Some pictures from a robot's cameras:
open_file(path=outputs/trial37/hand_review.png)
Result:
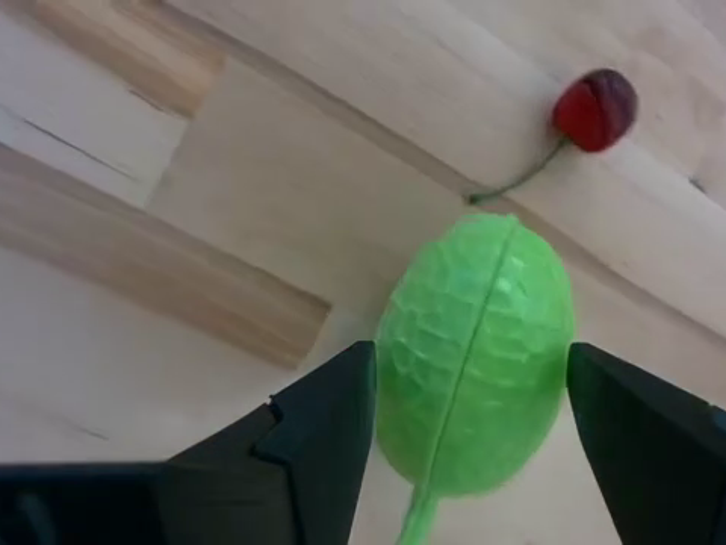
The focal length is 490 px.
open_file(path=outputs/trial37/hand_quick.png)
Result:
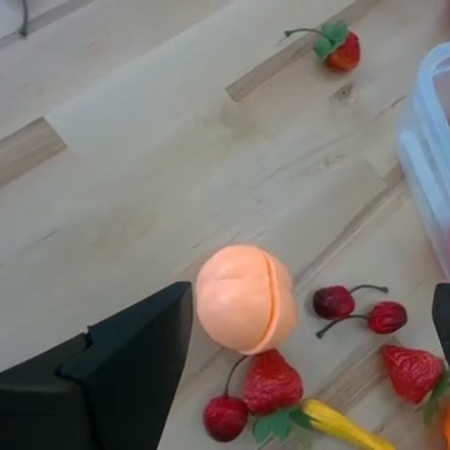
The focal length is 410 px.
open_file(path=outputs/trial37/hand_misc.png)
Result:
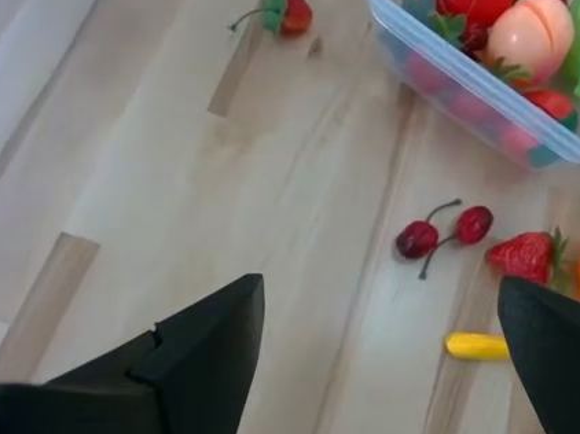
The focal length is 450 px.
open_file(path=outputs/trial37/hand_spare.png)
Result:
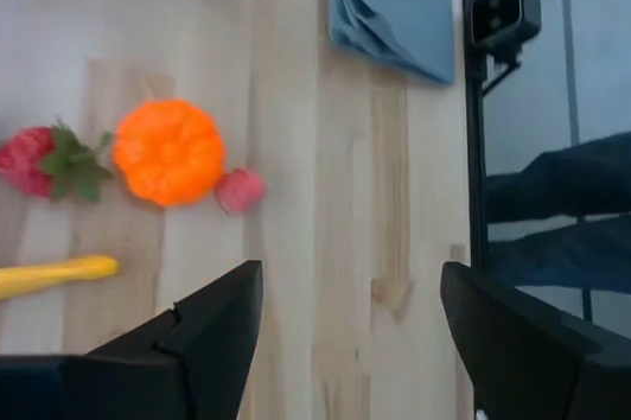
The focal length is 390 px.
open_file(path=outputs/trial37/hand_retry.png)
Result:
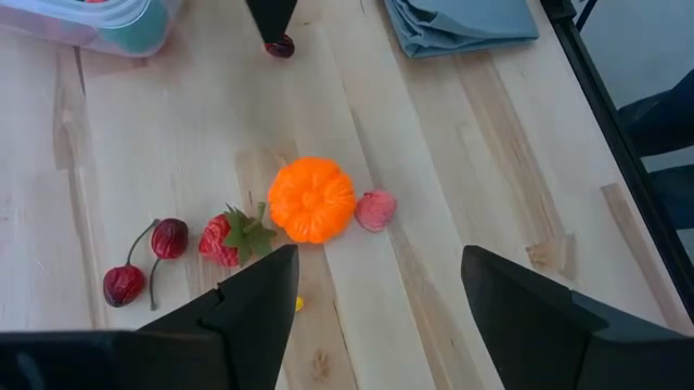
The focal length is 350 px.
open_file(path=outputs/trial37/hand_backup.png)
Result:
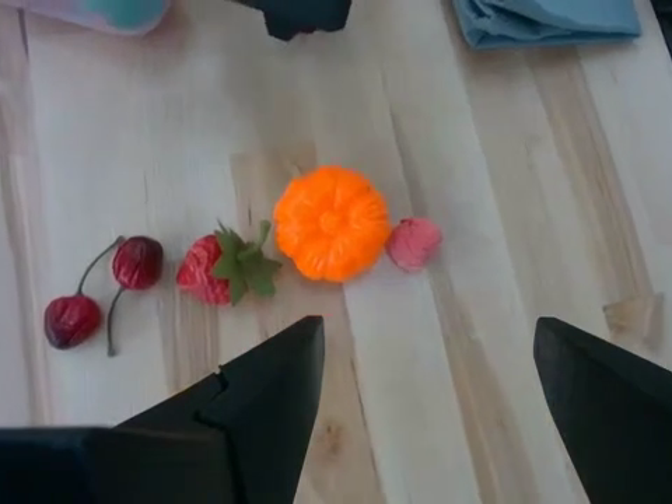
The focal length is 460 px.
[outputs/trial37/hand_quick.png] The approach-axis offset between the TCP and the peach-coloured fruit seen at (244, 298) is 7.2 cm.
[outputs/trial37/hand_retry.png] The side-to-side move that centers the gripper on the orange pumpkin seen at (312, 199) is 3.1 cm to the left.
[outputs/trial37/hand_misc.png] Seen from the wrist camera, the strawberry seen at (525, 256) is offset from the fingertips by 9.0 cm to the right.
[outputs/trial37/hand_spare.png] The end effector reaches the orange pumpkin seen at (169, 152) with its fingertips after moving 7.9 cm to the left, 2.0 cm up and 7.8 cm forward.
